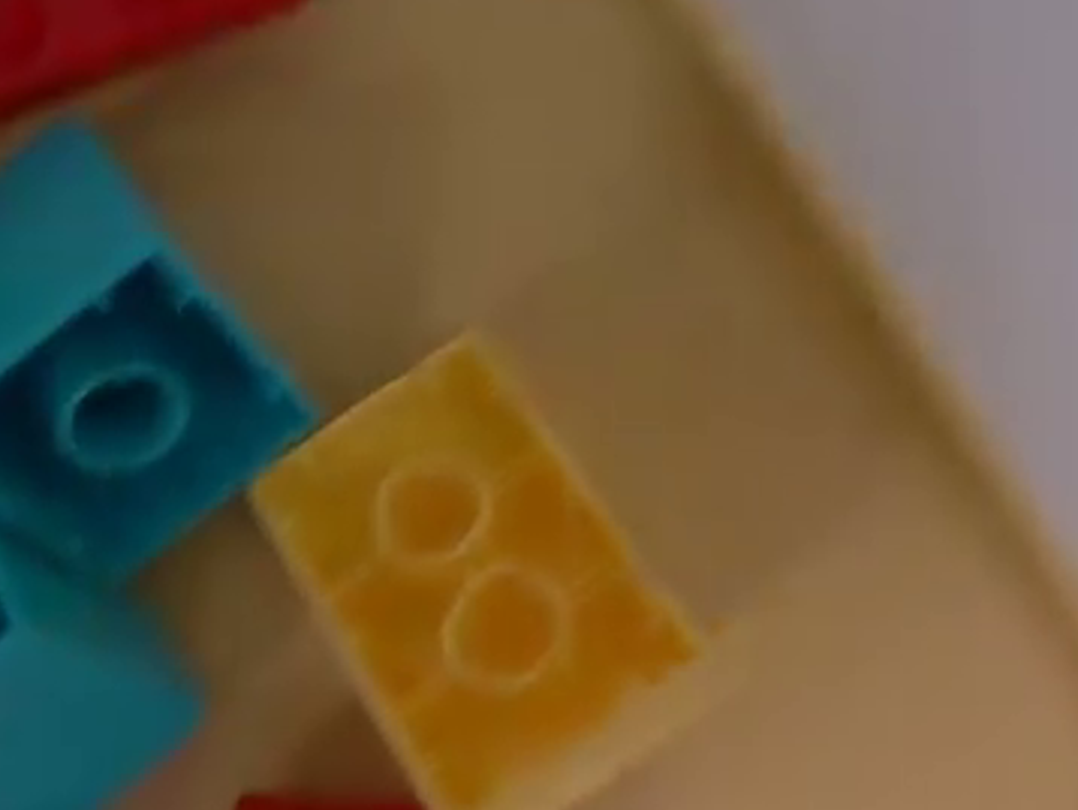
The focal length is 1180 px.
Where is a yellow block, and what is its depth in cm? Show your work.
Location: (513, 648)
Opposite edges: (356, 410), (602, 785)
Size in pixels = sqrt((602 - 356)^2 + (785 - 410)^2) = 448 px
Actual size: about 5.1 cm
Distance from the camera = focal length * actual size / size in pixels = 1180 * 5.1 / 448 = 13.4 cm
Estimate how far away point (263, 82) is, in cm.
13.9
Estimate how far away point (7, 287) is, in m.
0.115
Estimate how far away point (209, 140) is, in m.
0.139
